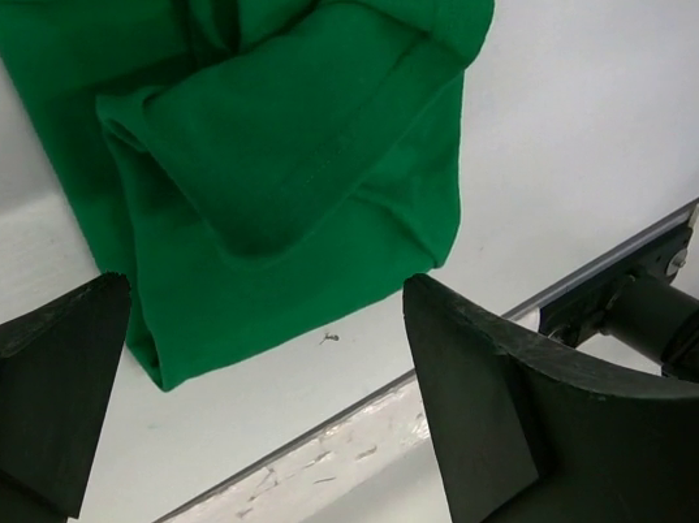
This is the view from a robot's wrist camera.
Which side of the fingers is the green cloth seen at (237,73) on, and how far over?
0.3 inches to the left.

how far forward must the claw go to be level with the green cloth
1.7 inches.

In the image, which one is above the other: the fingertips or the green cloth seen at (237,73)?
The green cloth seen at (237,73).

